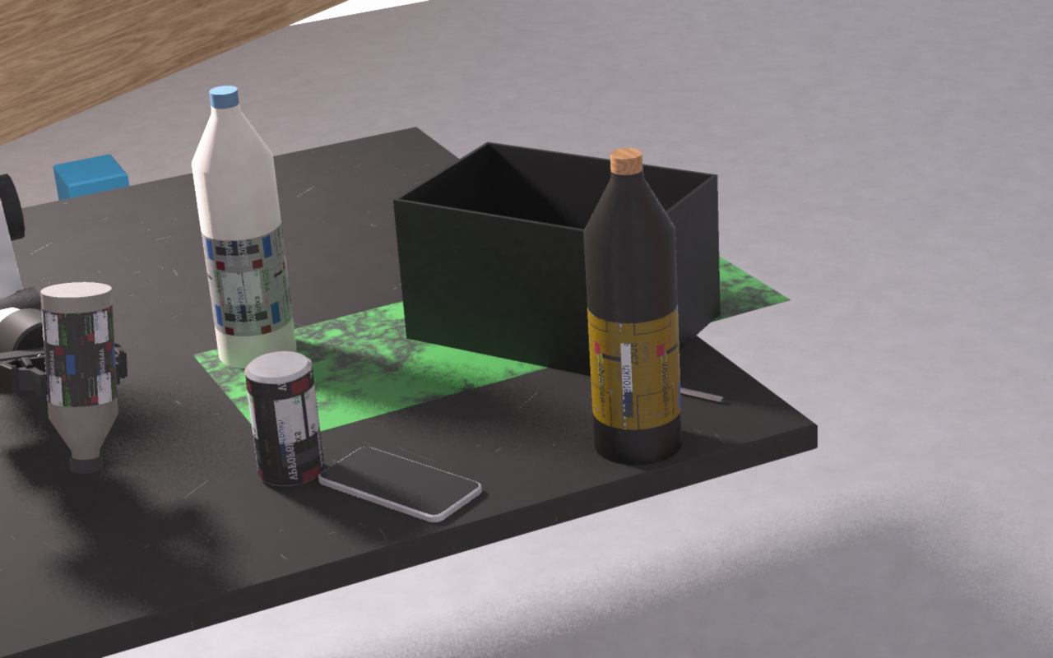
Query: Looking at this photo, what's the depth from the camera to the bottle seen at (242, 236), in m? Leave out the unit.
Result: 2.11
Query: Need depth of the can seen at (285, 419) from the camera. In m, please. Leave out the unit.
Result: 1.90
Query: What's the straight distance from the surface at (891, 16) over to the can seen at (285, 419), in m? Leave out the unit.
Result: 4.83
